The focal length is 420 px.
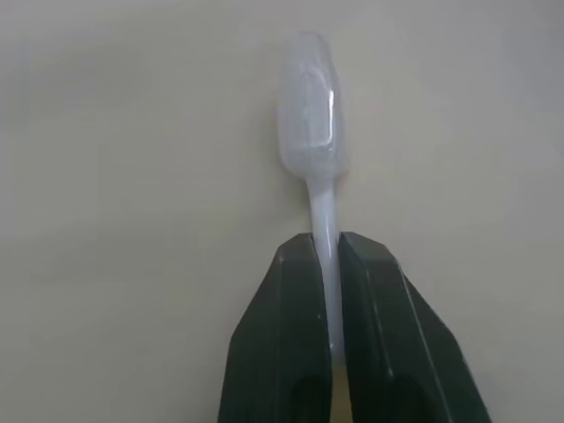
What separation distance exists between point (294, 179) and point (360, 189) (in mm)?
17

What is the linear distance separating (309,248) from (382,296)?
1.8cm

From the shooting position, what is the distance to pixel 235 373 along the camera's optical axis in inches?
2.43

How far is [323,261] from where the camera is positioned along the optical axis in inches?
3.75

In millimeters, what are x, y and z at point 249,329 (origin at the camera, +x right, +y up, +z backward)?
(-5, -19, -66)

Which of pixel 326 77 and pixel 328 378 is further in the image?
pixel 326 77

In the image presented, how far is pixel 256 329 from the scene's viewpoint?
0.214 feet

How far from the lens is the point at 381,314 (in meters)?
0.064

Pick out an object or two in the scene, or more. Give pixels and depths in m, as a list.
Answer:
- toothbrush [316, 128]: 0.100 m

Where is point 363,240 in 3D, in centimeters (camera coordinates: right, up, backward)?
(1.7, -0.6, -8.6)

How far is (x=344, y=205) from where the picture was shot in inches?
4.00

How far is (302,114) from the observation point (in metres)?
0.102

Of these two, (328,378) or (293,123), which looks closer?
(328,378)

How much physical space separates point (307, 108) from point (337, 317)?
5.0cm

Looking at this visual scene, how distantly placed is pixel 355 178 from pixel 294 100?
0.081ft

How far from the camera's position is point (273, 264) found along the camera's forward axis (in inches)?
3.05

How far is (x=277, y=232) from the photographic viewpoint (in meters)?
0.103
